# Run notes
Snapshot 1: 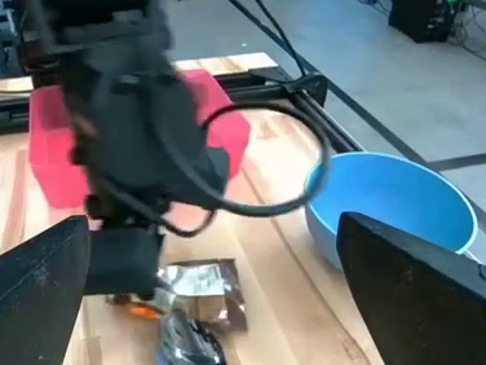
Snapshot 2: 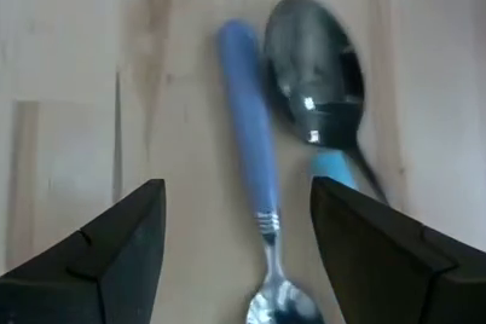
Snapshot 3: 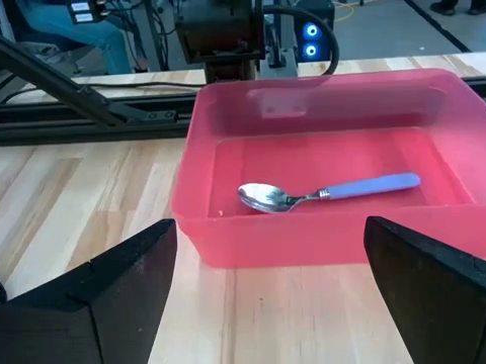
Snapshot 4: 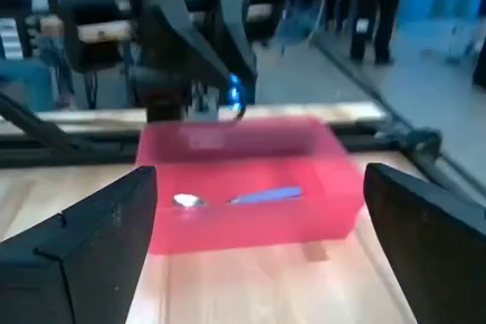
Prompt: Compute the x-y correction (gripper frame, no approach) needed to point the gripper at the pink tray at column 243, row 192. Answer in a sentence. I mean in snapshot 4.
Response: Slide 0.2 centimetres to the left and 19.9 centimetres down.

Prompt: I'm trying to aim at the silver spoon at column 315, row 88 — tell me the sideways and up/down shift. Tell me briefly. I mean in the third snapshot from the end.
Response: 3.5 centimetres to the right and 1.3 centimetres up, roughly.

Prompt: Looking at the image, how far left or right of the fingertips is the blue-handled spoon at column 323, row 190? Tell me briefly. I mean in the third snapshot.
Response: Probably 5.6 centimetres to the right.

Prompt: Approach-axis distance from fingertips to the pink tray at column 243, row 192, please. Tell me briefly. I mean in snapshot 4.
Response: 31.8 centimetres from the fingertips.

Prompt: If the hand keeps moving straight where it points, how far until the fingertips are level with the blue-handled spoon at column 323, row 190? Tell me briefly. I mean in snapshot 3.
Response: Close to 17.5 centimetres.

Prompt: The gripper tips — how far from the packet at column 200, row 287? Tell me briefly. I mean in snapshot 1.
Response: 26.8 centimetres.

